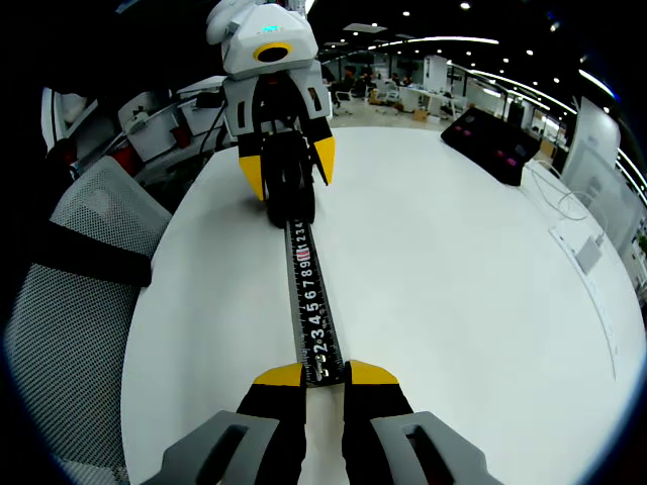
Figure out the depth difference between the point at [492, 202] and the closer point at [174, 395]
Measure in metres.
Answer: 0.122
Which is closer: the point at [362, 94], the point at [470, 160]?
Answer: point at [470, 160]
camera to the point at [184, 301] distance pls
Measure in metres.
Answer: 0.168
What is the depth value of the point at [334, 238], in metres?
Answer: 0.203
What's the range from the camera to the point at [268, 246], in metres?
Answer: 0.206
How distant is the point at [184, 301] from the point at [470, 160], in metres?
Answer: 0.518
